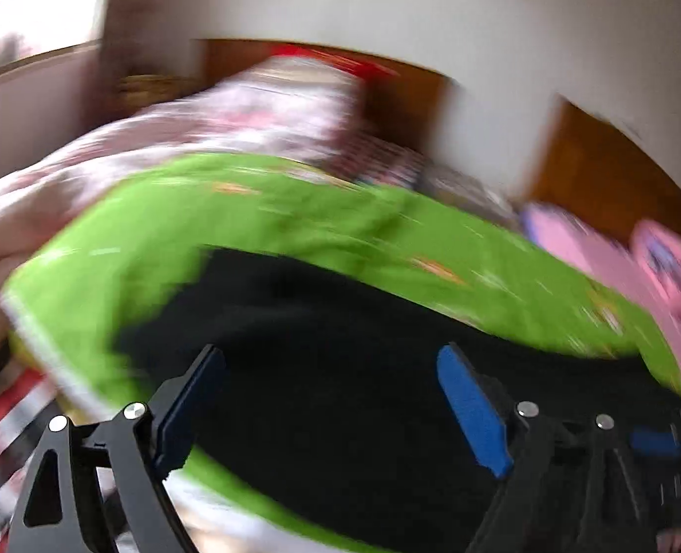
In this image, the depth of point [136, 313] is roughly 22 cm.
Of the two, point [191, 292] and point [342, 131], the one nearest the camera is point [191, 292].
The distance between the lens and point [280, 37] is 127 cm.
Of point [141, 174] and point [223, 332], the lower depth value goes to point [223, 332].
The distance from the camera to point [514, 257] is 46 cm.
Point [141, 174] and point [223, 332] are 37 cm apart.
